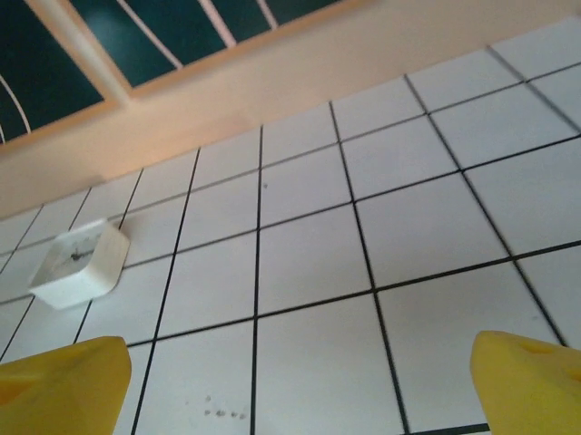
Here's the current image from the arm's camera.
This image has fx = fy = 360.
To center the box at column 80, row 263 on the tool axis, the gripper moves 23.0 cm to the left and 14.0 cm down.
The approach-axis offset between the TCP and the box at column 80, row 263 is 25.5 cm.
